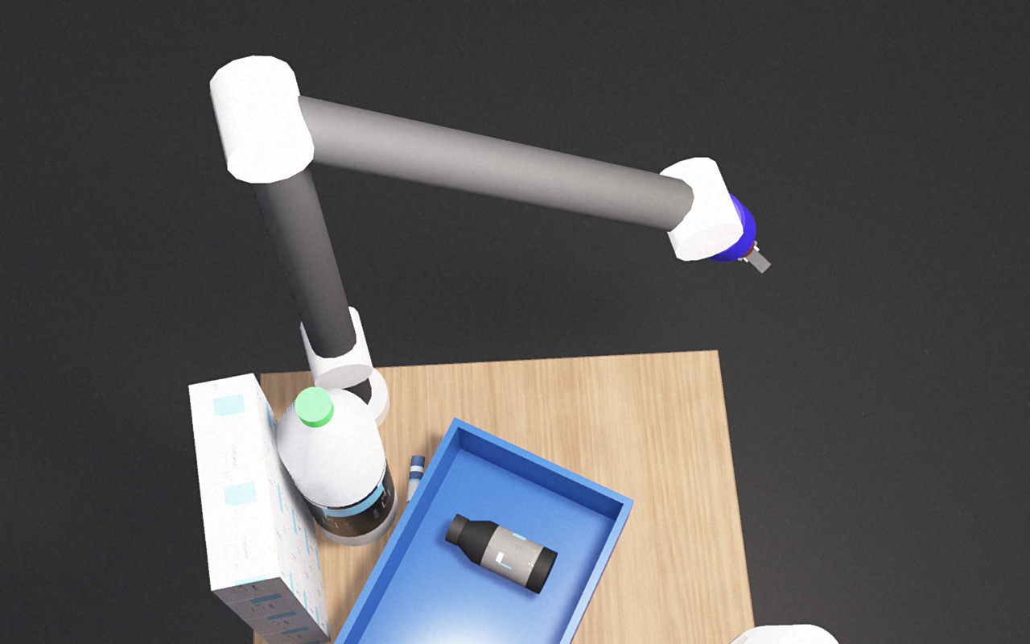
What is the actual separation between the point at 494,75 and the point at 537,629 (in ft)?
4.22

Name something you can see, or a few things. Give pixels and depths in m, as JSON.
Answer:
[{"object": "box", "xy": [255, 516], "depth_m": 0.980}, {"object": "bottle", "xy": [503, 551], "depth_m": 1.232}]

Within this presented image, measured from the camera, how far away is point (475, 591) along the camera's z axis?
126.2 centimetres

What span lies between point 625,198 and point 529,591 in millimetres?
489

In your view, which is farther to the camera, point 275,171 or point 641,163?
point 641,163

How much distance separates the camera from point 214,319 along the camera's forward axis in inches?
81.84

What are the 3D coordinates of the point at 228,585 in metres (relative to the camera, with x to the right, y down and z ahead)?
(-0.221, 0.204, 0.958)

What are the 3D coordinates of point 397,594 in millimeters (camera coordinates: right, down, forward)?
(-120, 277, 1260)

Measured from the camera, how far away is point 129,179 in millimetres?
2185

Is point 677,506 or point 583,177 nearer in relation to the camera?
point 583,177

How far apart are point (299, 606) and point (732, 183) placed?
1349mm

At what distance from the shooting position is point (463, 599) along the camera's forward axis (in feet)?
4.13

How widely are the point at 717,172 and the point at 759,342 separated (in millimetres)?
1103

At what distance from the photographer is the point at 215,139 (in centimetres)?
221.9

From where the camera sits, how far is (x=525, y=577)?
1.23 meters

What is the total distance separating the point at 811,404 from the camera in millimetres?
2024

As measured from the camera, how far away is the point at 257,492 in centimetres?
98.8

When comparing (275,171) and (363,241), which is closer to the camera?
(275,171)
